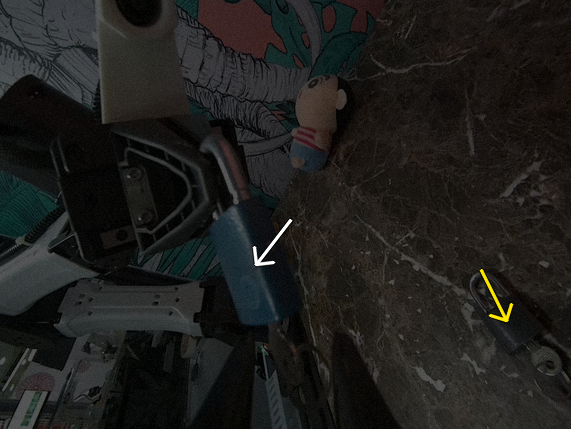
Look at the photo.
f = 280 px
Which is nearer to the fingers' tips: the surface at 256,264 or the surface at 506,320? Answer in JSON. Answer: {"answer": "surface at 256,264"}
